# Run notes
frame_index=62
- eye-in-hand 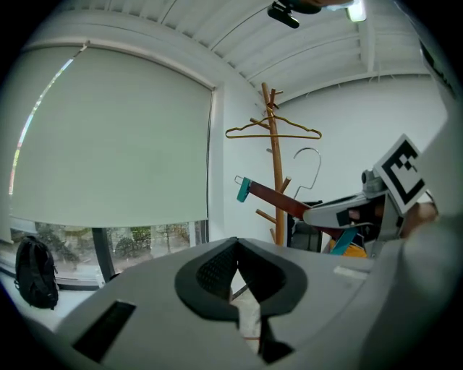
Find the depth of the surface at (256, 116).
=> about 1.584 m
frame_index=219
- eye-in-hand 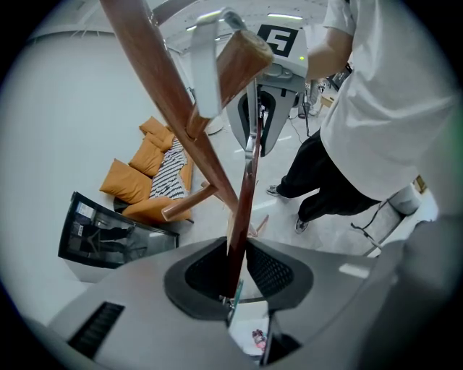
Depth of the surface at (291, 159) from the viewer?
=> about 1.278 m
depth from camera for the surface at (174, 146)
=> about 1.417 m
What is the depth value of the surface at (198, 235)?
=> about 1.106 m
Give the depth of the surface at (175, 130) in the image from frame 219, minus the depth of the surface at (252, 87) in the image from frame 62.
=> -1.388 m
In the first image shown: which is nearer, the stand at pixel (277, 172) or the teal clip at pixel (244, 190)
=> the teal clip
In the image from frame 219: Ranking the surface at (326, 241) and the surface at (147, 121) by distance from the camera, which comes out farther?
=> the surface at (147, 121)
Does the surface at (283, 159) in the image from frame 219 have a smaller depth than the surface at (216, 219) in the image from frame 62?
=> no
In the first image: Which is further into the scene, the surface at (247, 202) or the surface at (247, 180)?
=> the surface at (247, 202)
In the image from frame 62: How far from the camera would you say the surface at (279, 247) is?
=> about 0.083 m
